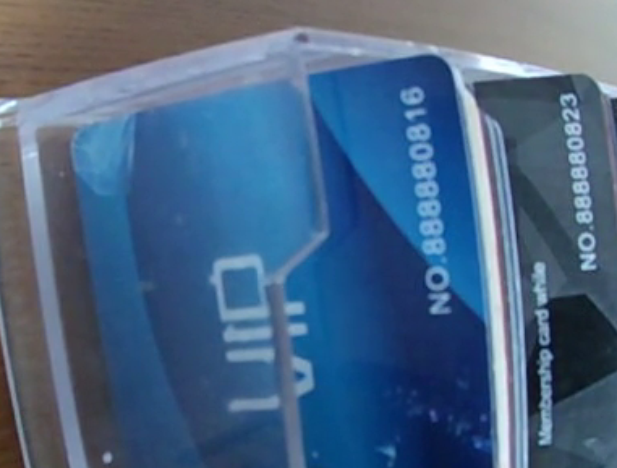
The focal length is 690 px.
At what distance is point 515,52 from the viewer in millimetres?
251

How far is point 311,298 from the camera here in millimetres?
74

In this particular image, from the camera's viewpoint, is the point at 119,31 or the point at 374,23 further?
the point at 374,23

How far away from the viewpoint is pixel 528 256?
0.292ft

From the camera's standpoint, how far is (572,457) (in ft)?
0.309

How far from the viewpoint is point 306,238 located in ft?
0.241

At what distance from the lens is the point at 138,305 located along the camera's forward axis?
3.22 inches

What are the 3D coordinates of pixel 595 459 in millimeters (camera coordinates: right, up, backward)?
(46, -33, -95)

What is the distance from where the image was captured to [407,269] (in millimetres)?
71

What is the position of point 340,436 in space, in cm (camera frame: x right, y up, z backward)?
(0.4, -2.2, -7.5)

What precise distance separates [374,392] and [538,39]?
9.82 inches

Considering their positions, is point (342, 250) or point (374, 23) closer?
point (342, 250)

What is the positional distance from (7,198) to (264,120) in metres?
0.042

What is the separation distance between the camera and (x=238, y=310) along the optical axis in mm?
77

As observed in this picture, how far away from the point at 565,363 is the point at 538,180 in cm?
2.6

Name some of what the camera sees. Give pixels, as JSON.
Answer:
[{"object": "clear stand", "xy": [13, 289]}]

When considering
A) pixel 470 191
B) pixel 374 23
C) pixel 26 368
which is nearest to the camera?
pixel 470 191

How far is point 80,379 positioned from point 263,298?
0.114 ft
